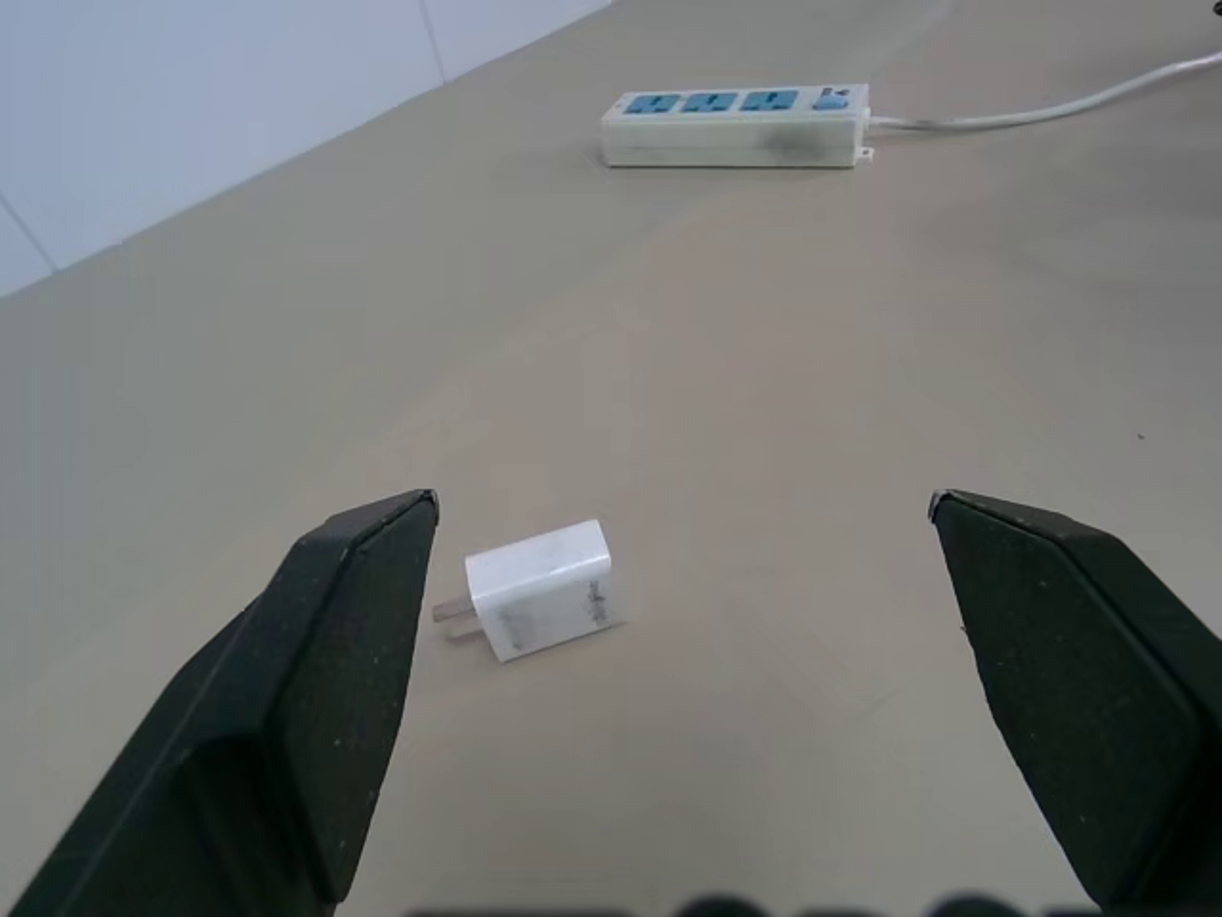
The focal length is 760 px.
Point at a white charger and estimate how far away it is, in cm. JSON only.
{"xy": [541, 591], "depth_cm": 21.5}
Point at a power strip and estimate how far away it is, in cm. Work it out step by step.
Location: (795, 125)
Edge pixels: (602, 126), (865, 126)
Apparent size = 865 - 602 = 263 px
Real size: about 16.1 cm
Depth = focal length * real size / apparent size = 760 * 16.1 / 263 = 46.5 cm
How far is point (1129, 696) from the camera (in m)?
0.065
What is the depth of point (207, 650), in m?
0.063
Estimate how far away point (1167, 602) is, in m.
0.068
